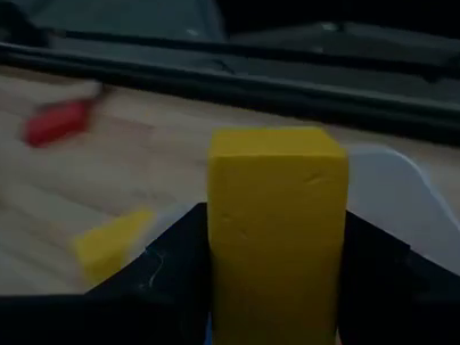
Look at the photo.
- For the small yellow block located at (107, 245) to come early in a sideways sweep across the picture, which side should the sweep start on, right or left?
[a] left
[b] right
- a
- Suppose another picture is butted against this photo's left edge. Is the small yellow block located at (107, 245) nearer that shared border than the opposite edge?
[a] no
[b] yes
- b
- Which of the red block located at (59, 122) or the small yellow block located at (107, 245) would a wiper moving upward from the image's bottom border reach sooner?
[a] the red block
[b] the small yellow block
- b
